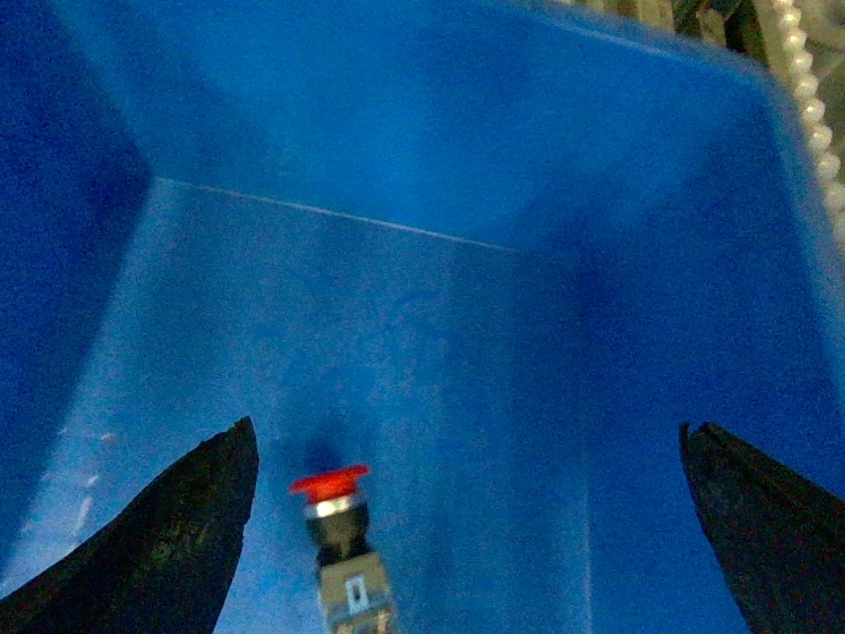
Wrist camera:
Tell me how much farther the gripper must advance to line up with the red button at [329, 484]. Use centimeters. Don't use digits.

Ten centimetres.

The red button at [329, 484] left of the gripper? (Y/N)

Y.

